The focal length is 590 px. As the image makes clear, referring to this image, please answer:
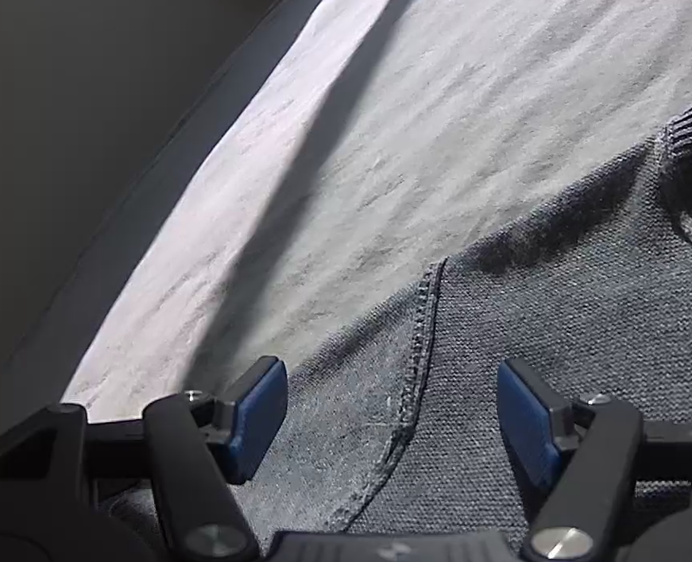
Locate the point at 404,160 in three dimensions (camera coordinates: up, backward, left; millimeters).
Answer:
(61, -292, -29)

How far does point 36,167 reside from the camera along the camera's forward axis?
1.324 meters

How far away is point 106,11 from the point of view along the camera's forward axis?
148.3 centimetres

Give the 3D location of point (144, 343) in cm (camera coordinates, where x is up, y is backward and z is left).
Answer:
(-4.7, -40.9, 14.5)

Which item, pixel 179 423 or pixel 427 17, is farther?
pixel 427 17

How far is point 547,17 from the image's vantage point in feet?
0.918

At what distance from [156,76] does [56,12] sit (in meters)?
0.362

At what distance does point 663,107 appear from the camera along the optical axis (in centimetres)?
17.4

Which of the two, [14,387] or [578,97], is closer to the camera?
[578,97]

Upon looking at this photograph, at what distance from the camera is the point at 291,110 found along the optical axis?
52.1cm

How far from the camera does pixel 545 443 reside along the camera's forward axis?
92mm

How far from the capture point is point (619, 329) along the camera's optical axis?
136mm

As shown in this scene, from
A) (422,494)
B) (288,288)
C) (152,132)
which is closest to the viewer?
(422,494)

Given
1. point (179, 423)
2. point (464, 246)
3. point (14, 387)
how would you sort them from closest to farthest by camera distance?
point (179, 423) < point (464, 246) < point (14, 387)

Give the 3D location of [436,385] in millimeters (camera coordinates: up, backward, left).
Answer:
(-32, -177, -27)

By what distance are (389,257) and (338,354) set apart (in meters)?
0.048

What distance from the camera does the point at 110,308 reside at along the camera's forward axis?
0.555m

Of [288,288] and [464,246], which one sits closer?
[464,246]

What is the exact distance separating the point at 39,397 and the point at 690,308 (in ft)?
2.024

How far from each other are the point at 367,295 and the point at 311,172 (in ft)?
0.517

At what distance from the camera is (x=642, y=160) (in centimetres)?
15.3

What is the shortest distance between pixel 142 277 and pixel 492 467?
455 mm

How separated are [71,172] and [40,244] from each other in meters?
0.205
